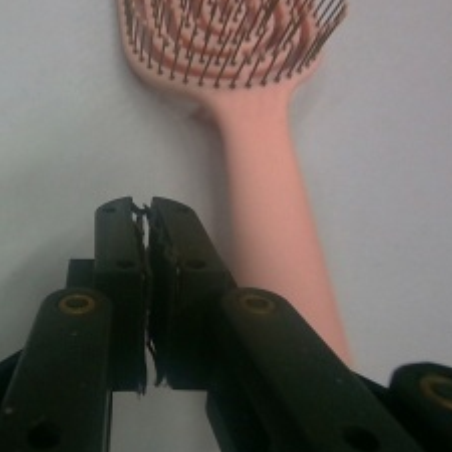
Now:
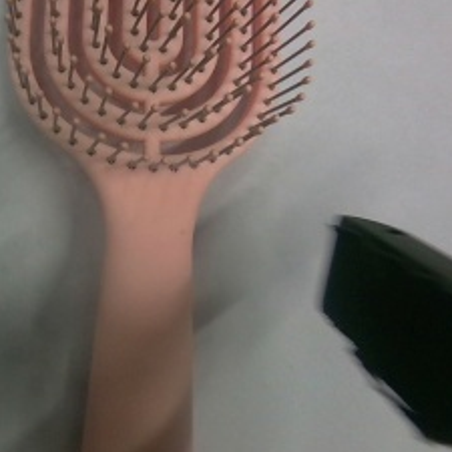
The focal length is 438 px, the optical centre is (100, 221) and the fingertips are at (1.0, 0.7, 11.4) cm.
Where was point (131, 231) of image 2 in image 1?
[242, 130]
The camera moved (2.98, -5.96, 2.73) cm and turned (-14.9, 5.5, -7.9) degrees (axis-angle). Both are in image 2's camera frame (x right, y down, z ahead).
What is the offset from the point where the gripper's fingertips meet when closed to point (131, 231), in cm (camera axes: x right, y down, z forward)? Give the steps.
Match in image 1: (242, 130)
Lens distortion: small
Corrected for the turn = (242, 130) rotated by (14.9, -5.5, 7.9) degrees = (227, 26)
Shift in y = 26 − 231 = -205 px
Pixels from centre = 26 − 221 = -195 px
Depth = (focal length × move down − pixels from centre × move ahead) ÷ shift = (438 × (-5.96) − (-195) × 2.73) ÷ (-205) = (-2610.48 − (-532.35)) ÷ (-205) = -2078.13 ÷ (-205) = 10.1 cm
Right of the camera = (x − centre x) × depth ÷ focal length = (131 − 100) × 10.1 ÷ 438 = 0.7 cm
Down from the camera = (y − centre y) × depth ÷ focal length = (231 − 221) × 10.1 ÷ 438 = 0.2 cm
Offset = (right, down, depth) − fingertips = (0.7, 0.2, 10.1) − (1.0, 0.7, 11.4) = (-0.3, -0.5, -1.3) cm
Would the fingertips close on that exact spot? yes
